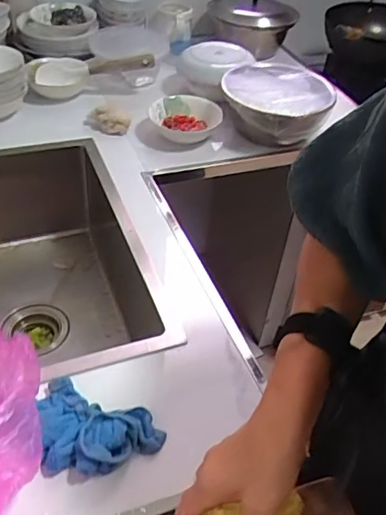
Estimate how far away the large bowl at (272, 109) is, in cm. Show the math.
Opposite edges: (223, 95), (336, 95)
True span ≈ 21.9 cm
Apparent span = 336 - 223 = 113 px
Focal length ≈ 510 px
Depth = focal length · true span / apparent span = 510 · 21.9 / 113 = 98.8 cm
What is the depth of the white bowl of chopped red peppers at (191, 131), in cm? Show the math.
Opposite edges: (149, 117), (223, 117)
True span ≈ 13.9 cm
Apparent span = 223 - 149 = 74 px
Depth = focal length · true span / apparent span = 510 · 13.9 / 74 = 95.8 cm
